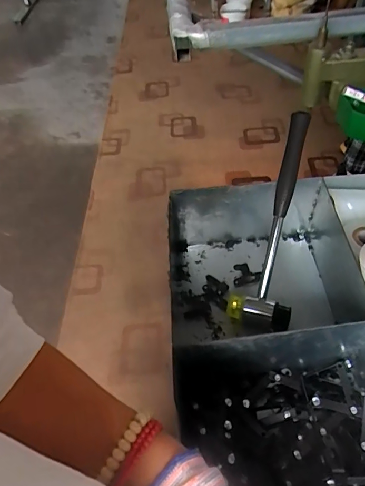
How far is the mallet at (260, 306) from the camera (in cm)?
49.5
